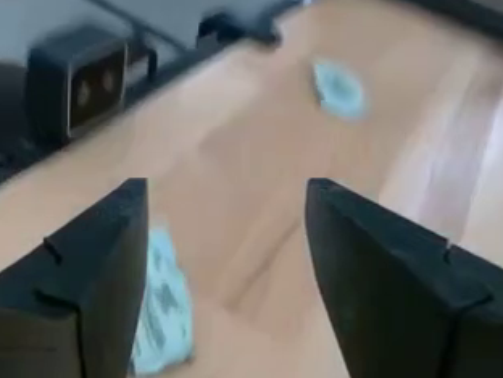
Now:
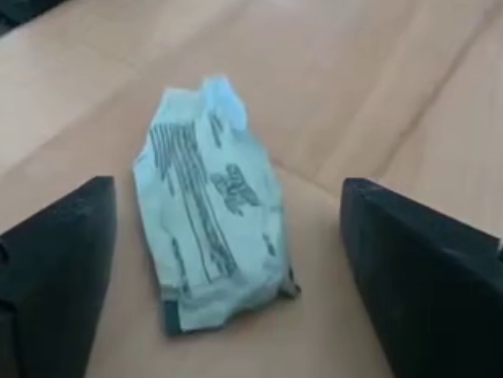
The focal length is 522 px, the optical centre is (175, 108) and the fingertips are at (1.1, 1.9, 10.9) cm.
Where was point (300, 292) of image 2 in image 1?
[195, 360]
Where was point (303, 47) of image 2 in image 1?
[210, 204]
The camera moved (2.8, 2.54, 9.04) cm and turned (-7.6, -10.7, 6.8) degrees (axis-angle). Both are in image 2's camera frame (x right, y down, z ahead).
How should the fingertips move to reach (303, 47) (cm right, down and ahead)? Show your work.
In image 1: (210, 204)
Lens distortion: small
With the camera's turn undone = (210, 204) rotated by (7.6, 10.7, -6.8) degrees = (316, 125)
Disparity in y = 125 - 47 = 78 px
Pixels from centre = 125 - 108 = 17 px
Depth = (focal length * move down - pixels from centre * move ahead) / disparity = (522 * 2.54 - 17 * 9.04) / 78 = (1325.88 - 153.68) / 78 = 1172.2 / 78 = 15.0 cm
Right of the camera = (x - centre x) * depth / focal length = (303 - 175) * 15.0 / 522 = 3.7 cm
Down from the camera = (y - centre y) * depth / focal length = (47 - 108) * 15.0 / 522 = -1.8 cm
From the fingertips = (right, down, depth) - fingertips = (3.7, -1.8, 15.0) - (1.1, 1.9, 10.9) = (2.6, -3.7, 4.1) cm
Is that point where the fingertips would close? no
